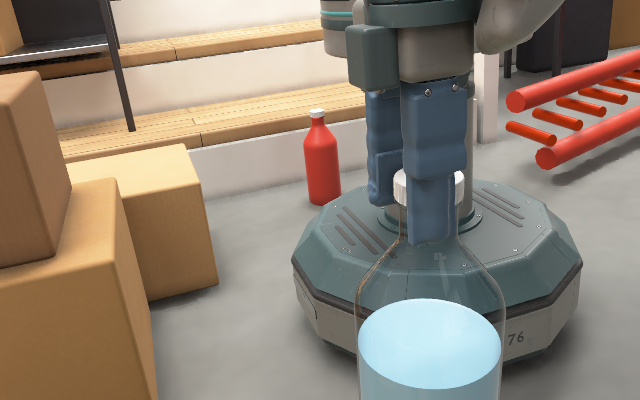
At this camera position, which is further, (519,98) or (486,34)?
(519,98)

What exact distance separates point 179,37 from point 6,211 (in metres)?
1.787

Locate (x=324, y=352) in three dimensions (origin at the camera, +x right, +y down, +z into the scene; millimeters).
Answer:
(8, 282, 1025)

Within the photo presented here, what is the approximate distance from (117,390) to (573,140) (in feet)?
4.665

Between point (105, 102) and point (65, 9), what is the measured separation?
392 millimetres

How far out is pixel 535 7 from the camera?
0.870 feet

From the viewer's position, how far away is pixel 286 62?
2.137m

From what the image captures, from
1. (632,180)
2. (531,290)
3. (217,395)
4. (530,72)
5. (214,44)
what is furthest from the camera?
(530,72)

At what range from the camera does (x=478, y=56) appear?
6.391ft

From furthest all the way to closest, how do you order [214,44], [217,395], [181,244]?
[214,44]
[181,244]
[217,395]

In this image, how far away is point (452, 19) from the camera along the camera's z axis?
302mm

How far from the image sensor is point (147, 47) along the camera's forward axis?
2095mm

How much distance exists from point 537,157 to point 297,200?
0.727 meters

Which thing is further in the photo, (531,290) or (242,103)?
(242,103)

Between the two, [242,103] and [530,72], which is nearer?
[242,103]

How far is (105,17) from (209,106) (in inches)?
19.58

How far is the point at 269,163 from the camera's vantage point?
180.7 centimetres

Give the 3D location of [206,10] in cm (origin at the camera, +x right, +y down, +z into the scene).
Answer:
(-48.6, -81.1, 237.6)

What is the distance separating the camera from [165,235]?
1199 millimetres

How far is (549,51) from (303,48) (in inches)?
63.84

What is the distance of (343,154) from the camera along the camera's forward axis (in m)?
1.881

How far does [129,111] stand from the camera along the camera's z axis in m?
1.788

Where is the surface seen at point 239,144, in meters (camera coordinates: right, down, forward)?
(-0.254, -0.175, 1.753)
